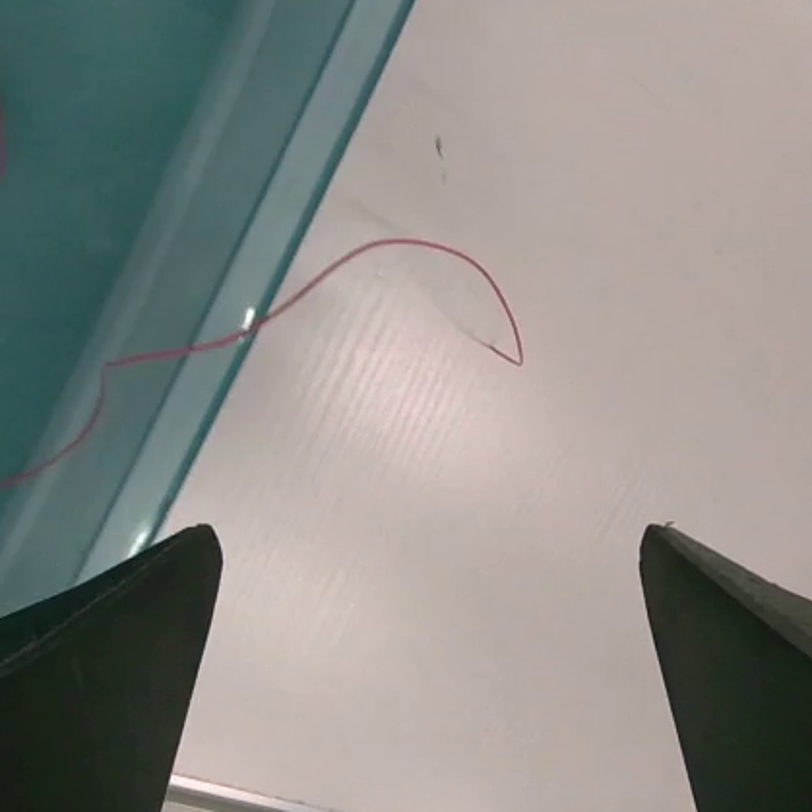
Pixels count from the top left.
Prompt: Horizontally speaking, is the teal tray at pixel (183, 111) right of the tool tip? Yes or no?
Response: no

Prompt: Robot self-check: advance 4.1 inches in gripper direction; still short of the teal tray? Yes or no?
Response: yes

